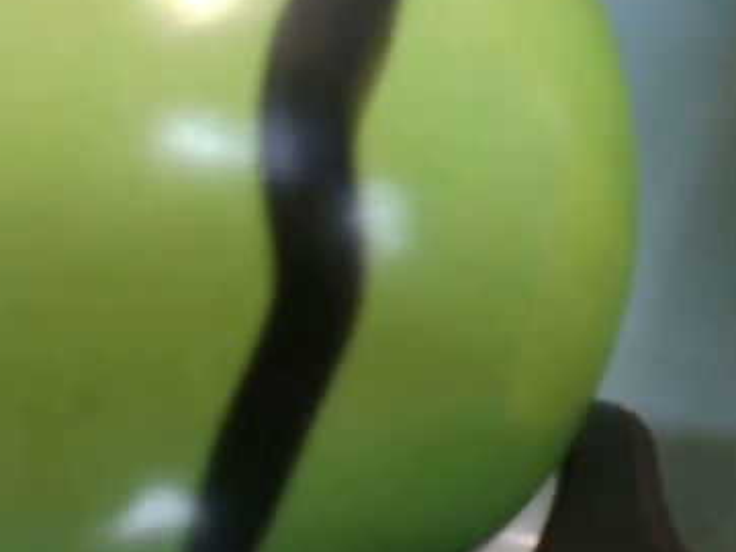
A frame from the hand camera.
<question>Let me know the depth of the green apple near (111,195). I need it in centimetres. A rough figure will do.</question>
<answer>8</answer>
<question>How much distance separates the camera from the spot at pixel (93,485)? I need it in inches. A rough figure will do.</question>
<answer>3</answer>
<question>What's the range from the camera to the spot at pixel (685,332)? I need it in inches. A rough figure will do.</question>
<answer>6</answer>
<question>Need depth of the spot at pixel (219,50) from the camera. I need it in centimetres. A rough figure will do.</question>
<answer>8</answer>
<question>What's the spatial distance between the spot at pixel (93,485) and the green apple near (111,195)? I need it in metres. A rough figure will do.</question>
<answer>0.02</answer>
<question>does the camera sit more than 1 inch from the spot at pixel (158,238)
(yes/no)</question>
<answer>Yes.</answer>
